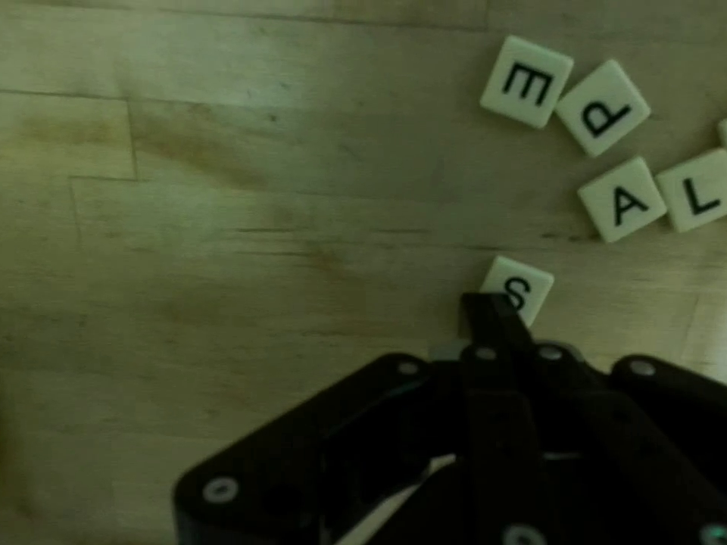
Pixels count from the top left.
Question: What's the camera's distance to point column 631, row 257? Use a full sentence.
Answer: Measured from the camera, point column 631, row 257 is 16.4 cm away.

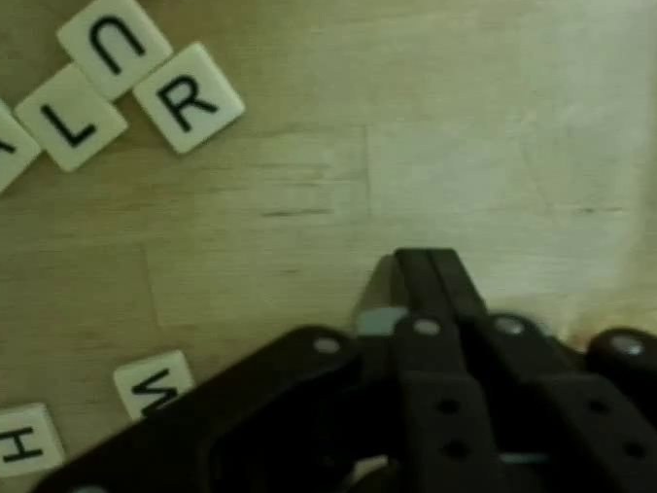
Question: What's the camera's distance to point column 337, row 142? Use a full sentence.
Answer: Measured from the camera, point column 337, row 142 is 16.5 cm away.

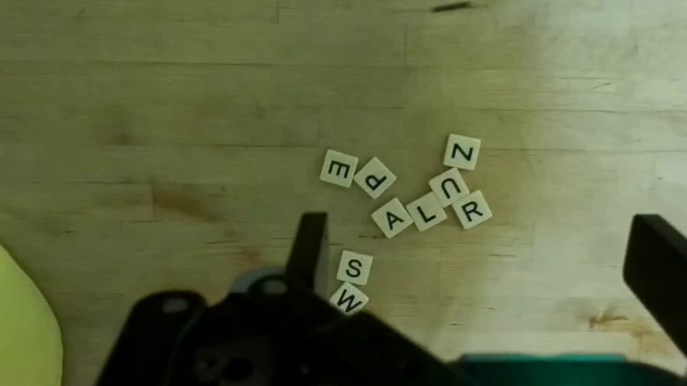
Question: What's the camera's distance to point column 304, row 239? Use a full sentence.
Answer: Measured from the camera, point column 304, row 239 is 13.9 cm away.

